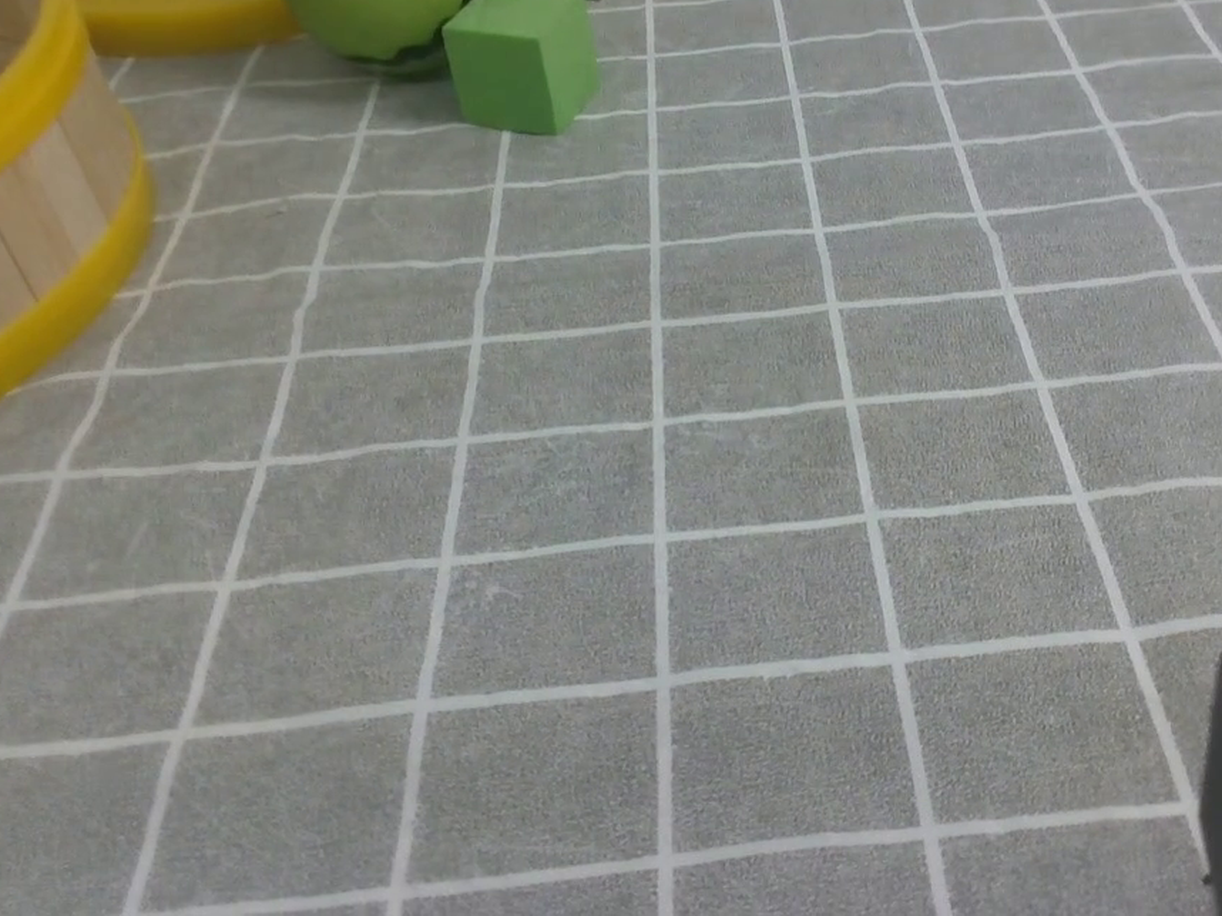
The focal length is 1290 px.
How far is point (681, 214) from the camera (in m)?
0.39
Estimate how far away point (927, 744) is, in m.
0.25
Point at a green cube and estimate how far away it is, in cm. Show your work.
Position in the image: (521, 59)
Opposite edges: (447, 59), (596, 59)
Size in pixels = 596 − 447 = 149 px
Physical size ≈ 4.8 cm
Distance from the camera = focal length × physical size ÷ size in pixels = 1290 × 4.8 ÷ 149 = 41.6 cm
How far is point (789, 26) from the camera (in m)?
0.47
